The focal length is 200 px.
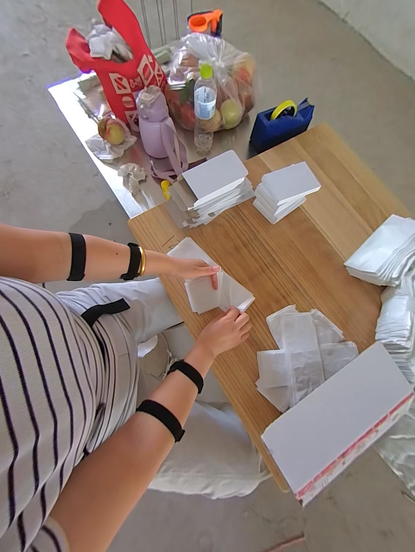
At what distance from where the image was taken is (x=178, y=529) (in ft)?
2.663

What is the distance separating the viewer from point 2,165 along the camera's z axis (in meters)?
1.314

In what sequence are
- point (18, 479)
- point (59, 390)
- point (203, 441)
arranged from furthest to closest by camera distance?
point (203, 441), point (59, 390), point (18, 479)

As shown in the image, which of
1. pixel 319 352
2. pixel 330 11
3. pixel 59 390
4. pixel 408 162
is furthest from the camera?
pixel 330 11

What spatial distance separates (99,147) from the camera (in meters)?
0.737

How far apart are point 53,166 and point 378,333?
185.2 centimetres

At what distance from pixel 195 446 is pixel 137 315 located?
1.040 ft

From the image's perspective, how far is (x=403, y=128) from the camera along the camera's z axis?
134.9 cm

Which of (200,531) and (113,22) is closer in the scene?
(113,22)

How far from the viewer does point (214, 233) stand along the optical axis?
0.598 m

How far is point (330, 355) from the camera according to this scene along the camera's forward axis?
52.3 cm

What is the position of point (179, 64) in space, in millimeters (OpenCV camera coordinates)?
(-94, -712, 682)

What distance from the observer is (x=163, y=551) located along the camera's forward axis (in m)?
0.783

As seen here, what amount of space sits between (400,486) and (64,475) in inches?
56.03

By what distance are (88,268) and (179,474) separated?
44.3 centimetres

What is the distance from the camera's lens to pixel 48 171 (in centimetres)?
128.4

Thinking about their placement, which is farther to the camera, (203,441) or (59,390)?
(203,441)

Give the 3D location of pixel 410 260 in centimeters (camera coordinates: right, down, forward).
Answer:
(52.6, -4.0, 52.8)

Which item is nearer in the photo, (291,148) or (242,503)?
(291,148)

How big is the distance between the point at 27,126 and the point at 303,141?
1.883 metres

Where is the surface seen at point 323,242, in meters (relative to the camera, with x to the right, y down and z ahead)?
(0.344, -0.100, 0.604)

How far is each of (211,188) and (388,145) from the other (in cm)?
156.1

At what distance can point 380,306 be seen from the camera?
0.562m
